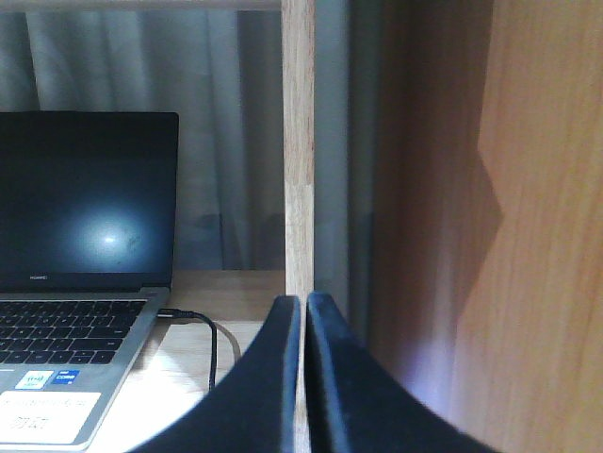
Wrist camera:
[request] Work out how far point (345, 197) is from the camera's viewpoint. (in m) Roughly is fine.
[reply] 0.70
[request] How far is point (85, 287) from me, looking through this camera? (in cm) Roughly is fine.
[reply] 54
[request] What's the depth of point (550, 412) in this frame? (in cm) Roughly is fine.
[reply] 30
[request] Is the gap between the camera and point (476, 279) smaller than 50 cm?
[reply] Yes
